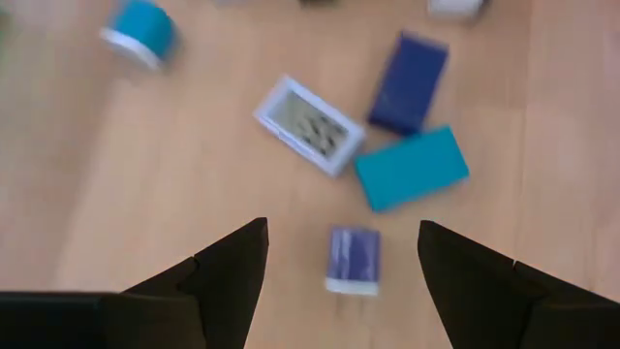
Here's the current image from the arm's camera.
From the hand's current position, the teal rectangle at column 412, row 167 is to the right.
Relative to the gripper's fingertips, the dark blue rectangle at column 409, row 82 is positioned 51 millimetres to the right, 44 millimetres up and 110 millimetres forward.
Measured left/right from the fingertips, the small white-framed display at column 310, row 123 sits 12 millimetres to the left.
